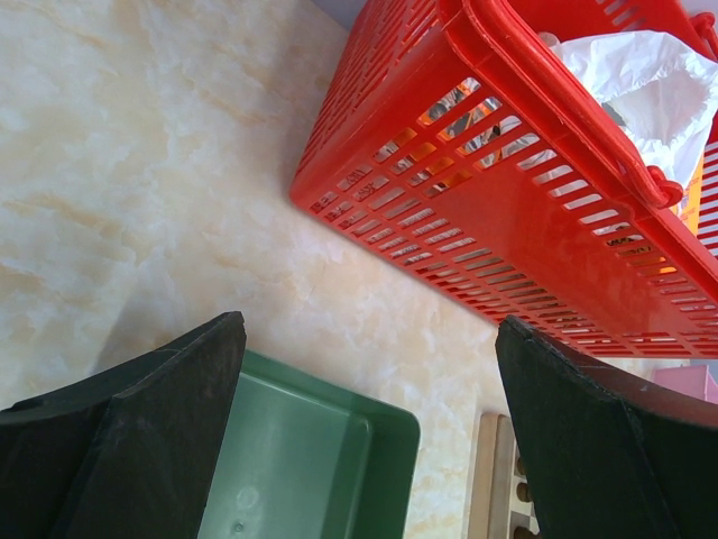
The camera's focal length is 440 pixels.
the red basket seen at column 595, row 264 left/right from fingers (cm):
16.5 right
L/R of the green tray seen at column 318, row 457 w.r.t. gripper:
left
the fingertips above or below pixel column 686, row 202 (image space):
below
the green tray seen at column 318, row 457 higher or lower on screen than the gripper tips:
lower
